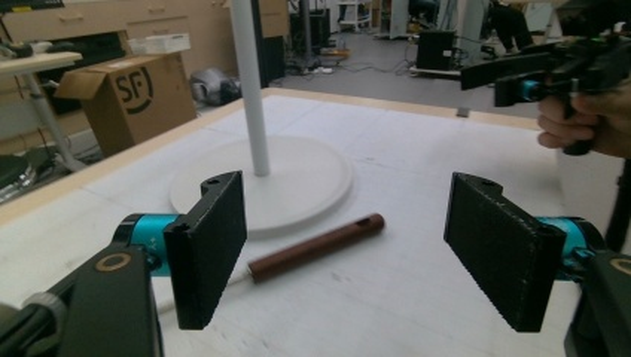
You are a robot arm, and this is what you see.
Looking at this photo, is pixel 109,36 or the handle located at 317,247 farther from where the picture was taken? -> I think pixel 109,36.
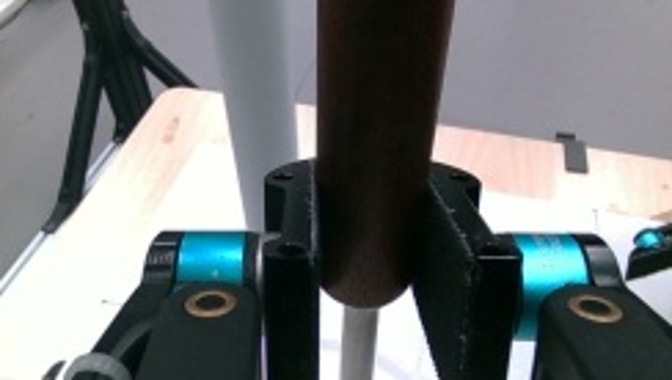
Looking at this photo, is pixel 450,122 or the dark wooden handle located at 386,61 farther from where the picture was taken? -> I think pixel 450,122.
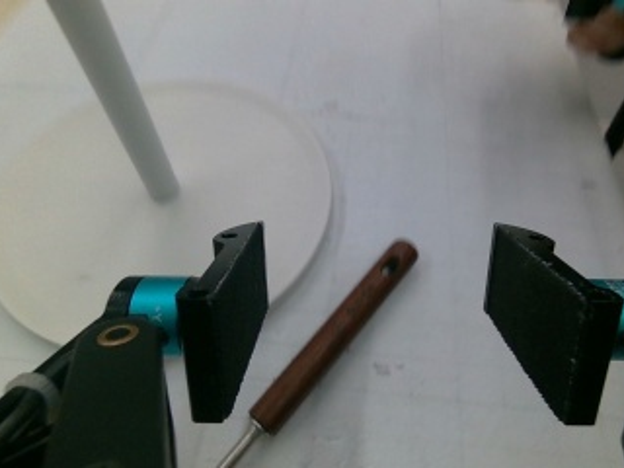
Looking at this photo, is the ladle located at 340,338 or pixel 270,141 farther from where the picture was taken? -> I think pixel 270,141.
